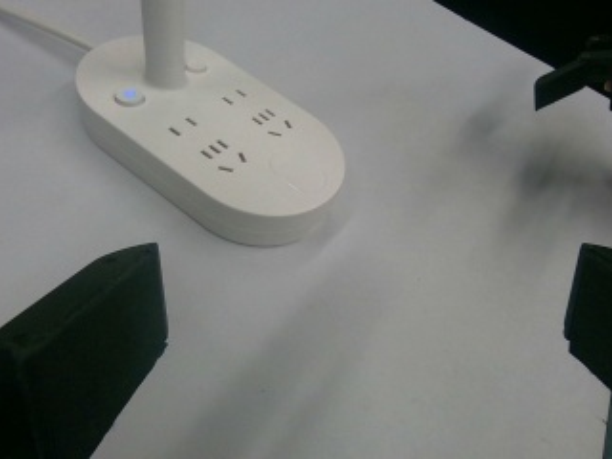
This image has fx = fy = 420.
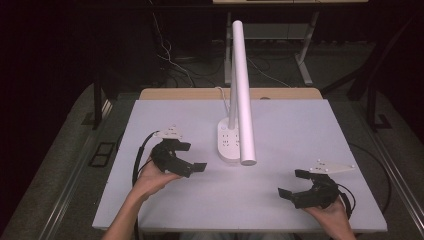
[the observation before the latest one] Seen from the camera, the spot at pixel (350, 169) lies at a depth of 30 cm.
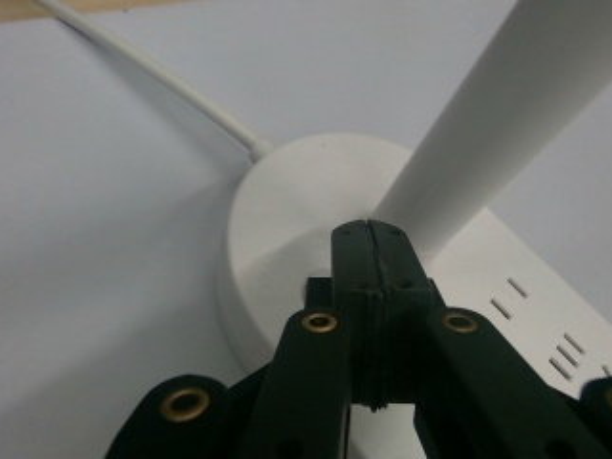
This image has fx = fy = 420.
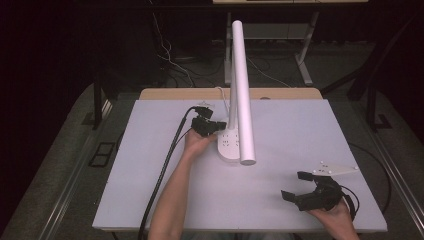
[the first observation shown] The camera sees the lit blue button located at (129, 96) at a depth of 24 cm.
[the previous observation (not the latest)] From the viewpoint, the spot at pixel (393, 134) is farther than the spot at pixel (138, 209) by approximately 6 cm.
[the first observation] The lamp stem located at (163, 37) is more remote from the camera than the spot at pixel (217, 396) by 4 cm.
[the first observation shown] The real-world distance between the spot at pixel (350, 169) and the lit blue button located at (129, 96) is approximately 15 cm.
